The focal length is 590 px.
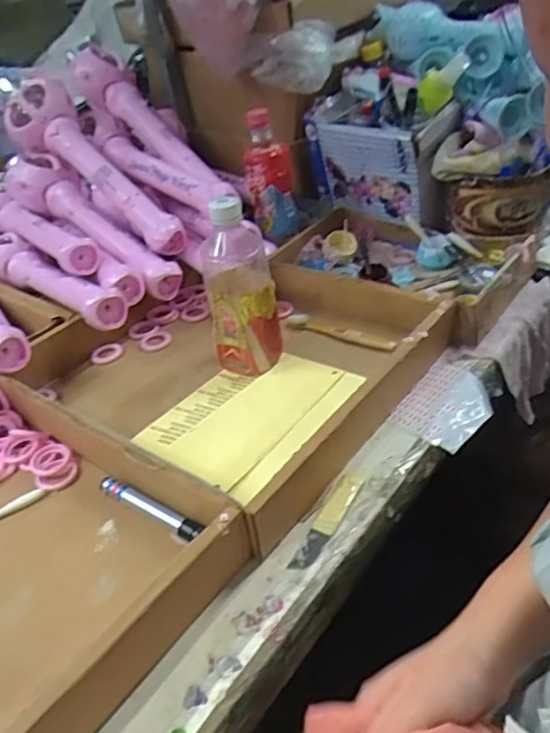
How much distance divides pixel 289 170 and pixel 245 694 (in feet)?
2.110

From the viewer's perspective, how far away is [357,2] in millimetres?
839

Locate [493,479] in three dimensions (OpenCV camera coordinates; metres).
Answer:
(0.358, 0.184, 0.960)

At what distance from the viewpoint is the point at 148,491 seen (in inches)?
19.50

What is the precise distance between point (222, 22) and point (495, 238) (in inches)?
18.01

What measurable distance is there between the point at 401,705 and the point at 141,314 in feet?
1.838

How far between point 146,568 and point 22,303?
0.431 metres

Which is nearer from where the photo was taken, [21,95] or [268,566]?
[268,566]

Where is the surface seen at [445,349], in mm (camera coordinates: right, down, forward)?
(186, -19, 643)

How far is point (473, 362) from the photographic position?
618mm

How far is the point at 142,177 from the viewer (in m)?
0.811

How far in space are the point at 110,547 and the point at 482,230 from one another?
23.18 inches

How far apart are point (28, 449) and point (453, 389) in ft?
1.377

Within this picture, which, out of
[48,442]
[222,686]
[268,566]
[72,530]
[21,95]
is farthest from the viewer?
[21,95]

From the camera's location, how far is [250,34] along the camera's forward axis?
2.541 feet

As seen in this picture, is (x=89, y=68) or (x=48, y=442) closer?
(x=48, y=442)

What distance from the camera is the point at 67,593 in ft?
1.463

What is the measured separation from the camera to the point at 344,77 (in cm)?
84.2

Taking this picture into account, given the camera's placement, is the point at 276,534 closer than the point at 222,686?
No

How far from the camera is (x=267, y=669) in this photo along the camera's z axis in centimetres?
39.3

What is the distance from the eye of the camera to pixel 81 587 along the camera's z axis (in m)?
0.448

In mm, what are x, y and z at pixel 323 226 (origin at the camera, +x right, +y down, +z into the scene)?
(68, -198, 828)

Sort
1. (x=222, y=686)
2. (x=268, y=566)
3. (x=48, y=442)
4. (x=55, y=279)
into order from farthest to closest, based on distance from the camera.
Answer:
(x=55, y=279) > (x=48, y=442) > (x=268, y=566) > (x=222, y=686)
